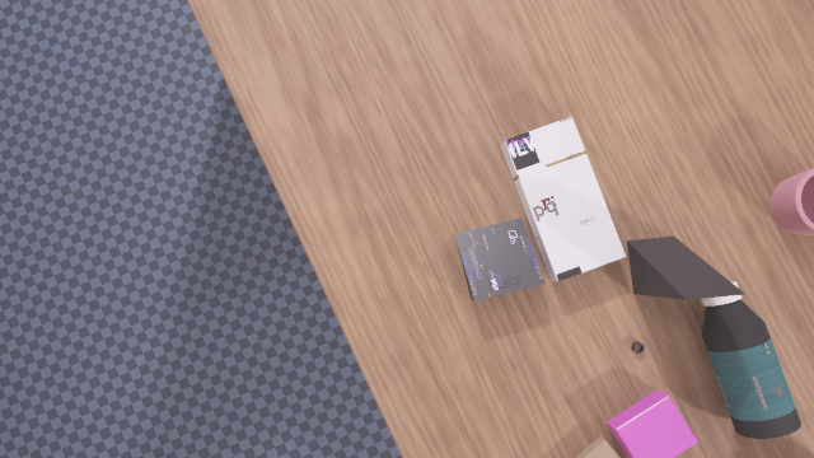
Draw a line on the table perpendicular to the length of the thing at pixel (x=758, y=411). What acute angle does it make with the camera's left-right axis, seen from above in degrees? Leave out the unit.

14

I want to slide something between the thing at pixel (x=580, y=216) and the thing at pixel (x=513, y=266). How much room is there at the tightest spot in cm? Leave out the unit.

0.5

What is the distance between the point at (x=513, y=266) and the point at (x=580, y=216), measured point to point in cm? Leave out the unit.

7.4

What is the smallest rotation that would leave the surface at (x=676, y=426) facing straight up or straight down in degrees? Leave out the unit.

0

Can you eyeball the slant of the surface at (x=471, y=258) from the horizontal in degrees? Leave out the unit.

22

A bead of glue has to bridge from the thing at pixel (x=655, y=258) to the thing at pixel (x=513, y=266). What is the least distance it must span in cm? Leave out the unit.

8.6

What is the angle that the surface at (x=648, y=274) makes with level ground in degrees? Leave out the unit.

90

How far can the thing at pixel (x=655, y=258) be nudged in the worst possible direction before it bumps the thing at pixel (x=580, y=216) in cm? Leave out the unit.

1.1

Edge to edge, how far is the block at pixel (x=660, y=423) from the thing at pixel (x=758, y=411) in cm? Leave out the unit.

3.5

